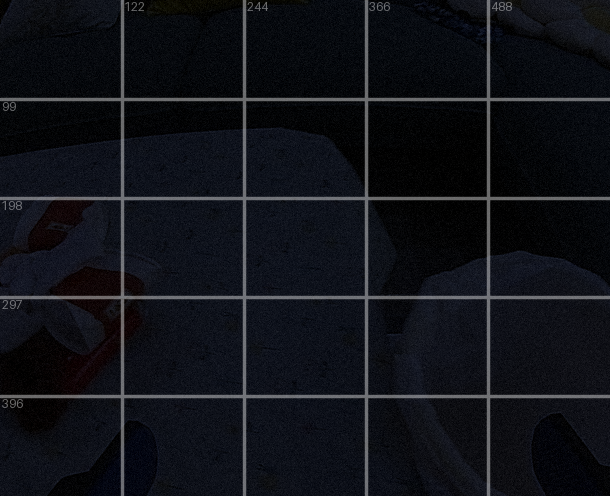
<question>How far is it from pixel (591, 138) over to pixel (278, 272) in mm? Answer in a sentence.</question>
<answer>The distance of pixel (591, 138) from pixel (278, 272) is about 674 millimeters.</answer>
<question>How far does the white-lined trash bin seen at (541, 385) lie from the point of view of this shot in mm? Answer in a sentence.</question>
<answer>The distance from the camera to the white-lined trash bin seen at (541, 385) comes out to 468 millimeters.</answer>
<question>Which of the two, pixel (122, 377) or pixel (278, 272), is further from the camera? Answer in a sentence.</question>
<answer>When pixel (122, 377) and pixel (278, 272) are compared by camera distance, the farther is pixel (278, 272).</answer>
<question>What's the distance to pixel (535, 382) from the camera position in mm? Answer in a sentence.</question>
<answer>From the lens, pixel (535, 382) is about 473 millimeters away.</answer>
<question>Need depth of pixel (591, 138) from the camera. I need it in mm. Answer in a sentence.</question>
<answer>Looking through the camera, pixel (591, 138) is about 736 millimeters away.</answer>
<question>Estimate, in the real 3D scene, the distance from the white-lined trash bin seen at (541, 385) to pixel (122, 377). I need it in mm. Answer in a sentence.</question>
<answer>The actual distance between the white-lined trash bin seen at (541, 385) and pixel (122, 377) is close to 439 millimeters.</answer>
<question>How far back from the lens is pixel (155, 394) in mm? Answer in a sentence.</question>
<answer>Relative to the camera, pixel (155, 394) sits at a depth of 338 millimeters.</answer>
